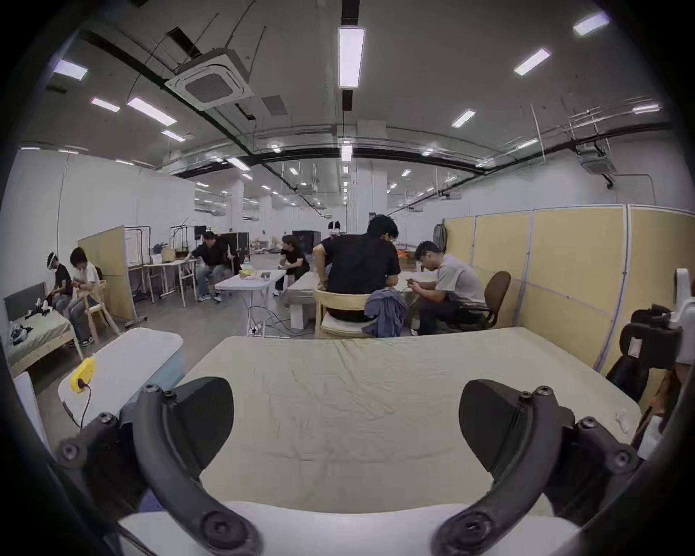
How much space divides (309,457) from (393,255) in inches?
49.83

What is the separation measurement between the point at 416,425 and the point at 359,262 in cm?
98.1

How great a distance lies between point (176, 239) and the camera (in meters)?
3.970

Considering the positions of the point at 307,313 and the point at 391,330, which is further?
the point at 307,313

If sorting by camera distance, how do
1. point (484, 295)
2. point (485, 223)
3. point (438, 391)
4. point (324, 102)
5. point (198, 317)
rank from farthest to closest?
point (324, 102), point (198, 317), point (485, 223), point (484, 295), point (438, 391)

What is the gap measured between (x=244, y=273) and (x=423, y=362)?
1.450m

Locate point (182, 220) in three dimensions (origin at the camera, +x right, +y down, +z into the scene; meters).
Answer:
(-4.676, -1.673, 4.448)

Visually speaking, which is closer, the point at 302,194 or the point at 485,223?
the point at 485,223

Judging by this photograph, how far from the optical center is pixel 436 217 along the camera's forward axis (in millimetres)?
3431

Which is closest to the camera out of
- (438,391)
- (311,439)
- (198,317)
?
(311,439)

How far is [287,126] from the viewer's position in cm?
558.3

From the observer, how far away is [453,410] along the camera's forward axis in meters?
0.555

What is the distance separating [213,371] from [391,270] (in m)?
1.219

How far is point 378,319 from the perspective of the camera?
3.849 feet

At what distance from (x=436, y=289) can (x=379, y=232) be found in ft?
2.074

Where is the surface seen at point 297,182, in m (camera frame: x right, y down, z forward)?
(-1.886, -3.620, 6.988)

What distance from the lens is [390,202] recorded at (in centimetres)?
723.6

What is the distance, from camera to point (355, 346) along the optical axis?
1.024m

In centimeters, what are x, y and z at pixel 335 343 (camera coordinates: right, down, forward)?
(-6.7, 34.1, 105.5)

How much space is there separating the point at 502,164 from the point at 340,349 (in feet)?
24.885

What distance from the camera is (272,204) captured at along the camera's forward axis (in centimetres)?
712.3

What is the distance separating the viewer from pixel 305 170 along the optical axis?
264.68 inches

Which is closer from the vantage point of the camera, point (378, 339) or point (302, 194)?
point (378, 339)
